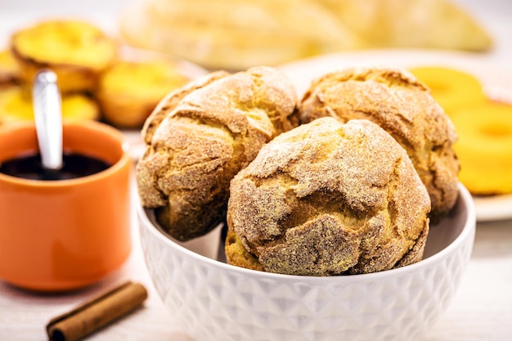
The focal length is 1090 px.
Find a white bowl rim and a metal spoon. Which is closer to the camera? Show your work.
White bowl rim: pixel (329, 279), depth ~ 43.6 cm
Metal spoon: pixel (48, 123), depth ~ 56.3 cm
Comparison: 43.6 < 56.3
Answer: white bowl rim
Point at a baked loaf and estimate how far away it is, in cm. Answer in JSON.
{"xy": [329, 203], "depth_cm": 43.9}
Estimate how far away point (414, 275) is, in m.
0.45
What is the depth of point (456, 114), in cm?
65.9
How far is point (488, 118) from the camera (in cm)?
65.6
